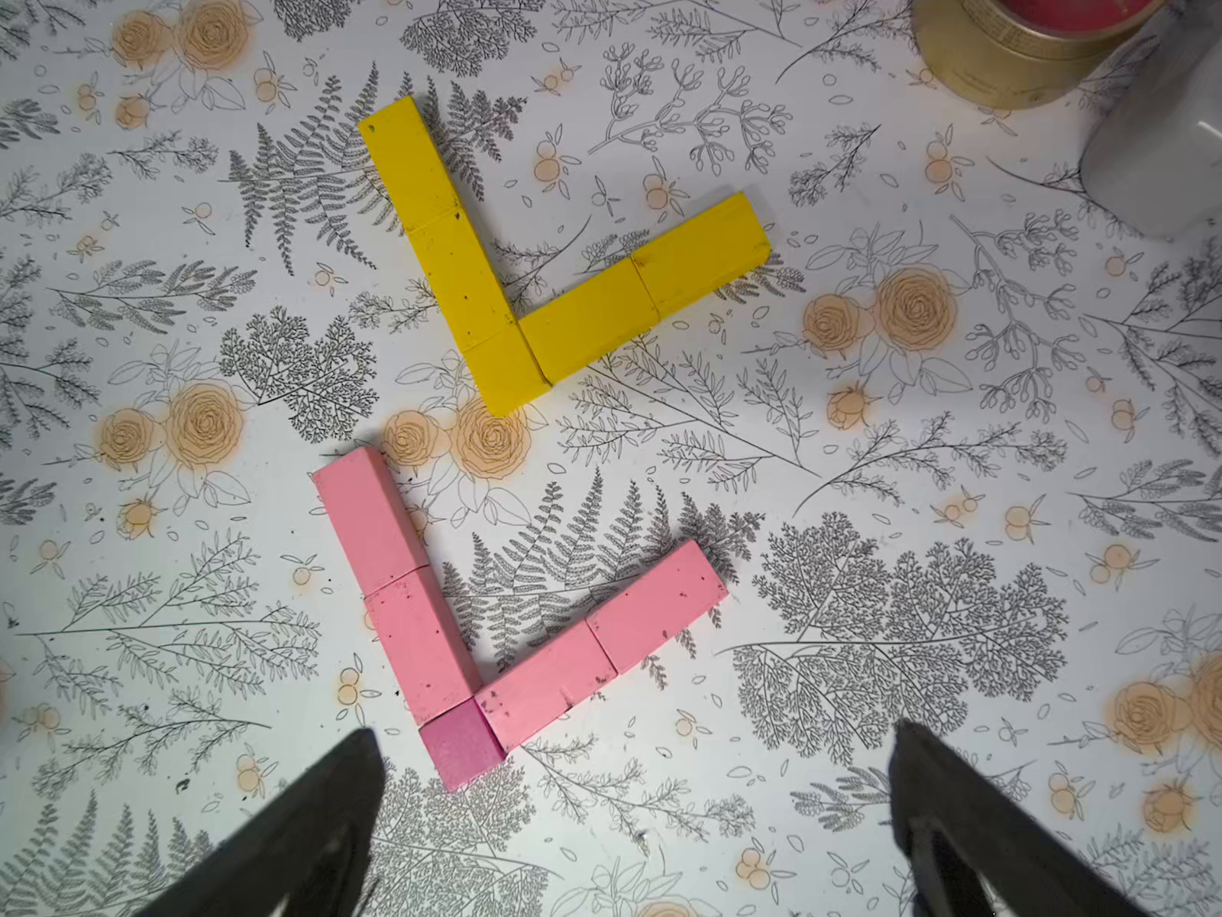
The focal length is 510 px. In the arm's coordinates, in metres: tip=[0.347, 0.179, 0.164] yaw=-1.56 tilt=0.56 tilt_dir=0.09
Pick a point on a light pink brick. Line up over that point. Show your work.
Light pink brick: pixel (682, 587)
Where the gripper would land: (649, 613)
Offset right in the picture ≈ 0.015 m
Offset up in the picture ≈ 0.012 m
Picture right, in the arm's axes = (cos(yaw), sin(yaw)) = (cos(-1.56), sin(-1.56)) = (0.011, -1.000)
Picture up, in the arm's axes = (-sin(yaw), cos(yaw)) = (1.000, 0.011)
Move = offset right × picture right + offset up × picture up = 0.015 × (0.011, -1.000) + 0.012 × (1.000, 0.011) = (0.012, -0.015) m
New position = tip + move = (0.347, 0.179) + (0.012, -0.015) = (0.359, 0.164) m
Distance to move = √(0.012² + (-0.015)²) = 0.019 m
Lined up to begin with (within 0.02 m)? 0.019 < 0.02, so yes
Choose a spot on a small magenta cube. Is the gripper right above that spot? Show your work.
Small magenta cube: pixel (458, 737)
Where the gripper would land: (649, 613)
Offset right in the picture ≈ -0.088 m
Offset up in the picture ≈ -0.052 m
Picture right, in the arm's axes = (cos(yaw), sin(yaw)) = (cos(-1.56), sin(-1.56)) = (0.011, -1.000)
Picture up, in the arm's axes = (-sin(yaw), cos(yaw)) = (1.000, 0.011)
Move = offset right × picture right + offset up × picture up = -0.088 × (0.011, -1.000) + (-0.052) × (1.000, 0.011) = (-0.053, 0.087) m
New position = tip + move = (0.347, 0.179) + (-0.053, 0.087) = (0.294, 0.266) m
Distance to move = √((-0.053)² + 0.087²) = 0.102 m
Lined up (within 0.02 m)? 0.102 ≥ 0.02, so no
